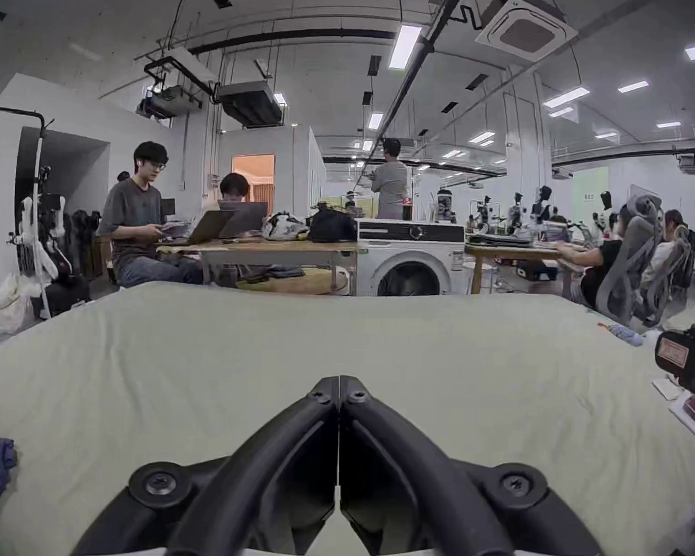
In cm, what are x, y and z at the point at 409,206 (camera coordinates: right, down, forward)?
(43.5, -49.3, 170.3)

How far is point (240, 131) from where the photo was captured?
17.503 ft

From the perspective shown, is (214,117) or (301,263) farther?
(214,117)

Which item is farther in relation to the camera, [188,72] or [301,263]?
[188,72]

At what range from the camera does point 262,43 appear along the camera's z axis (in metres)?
4.023

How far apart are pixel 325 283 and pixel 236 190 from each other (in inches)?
34.85

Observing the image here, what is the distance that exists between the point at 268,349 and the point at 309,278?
4.137 ft

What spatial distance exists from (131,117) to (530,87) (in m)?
9.364

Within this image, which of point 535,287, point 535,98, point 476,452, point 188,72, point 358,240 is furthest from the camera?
point 535,98

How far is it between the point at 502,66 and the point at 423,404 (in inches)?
316.60

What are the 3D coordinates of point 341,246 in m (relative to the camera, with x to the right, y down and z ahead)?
(-0.028, -0.142, 1.170)

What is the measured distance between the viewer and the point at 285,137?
550.7 centimetres

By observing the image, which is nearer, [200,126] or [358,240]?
[358,240]

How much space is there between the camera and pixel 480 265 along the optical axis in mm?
1354

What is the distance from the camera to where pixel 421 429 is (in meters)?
0.335

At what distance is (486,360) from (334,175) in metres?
8.323

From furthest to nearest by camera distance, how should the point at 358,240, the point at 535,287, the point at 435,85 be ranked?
the point at 435,85 → the point at 535,287 → the point at 358,240

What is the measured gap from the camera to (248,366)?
48.2cm

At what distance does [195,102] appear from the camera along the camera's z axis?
13.408ft

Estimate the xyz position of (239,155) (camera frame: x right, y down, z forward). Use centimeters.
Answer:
(-263.9, -301.1, 547.6)

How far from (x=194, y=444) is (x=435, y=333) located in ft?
2.004

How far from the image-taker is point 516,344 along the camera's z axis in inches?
22.58

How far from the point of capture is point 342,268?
1367 mm
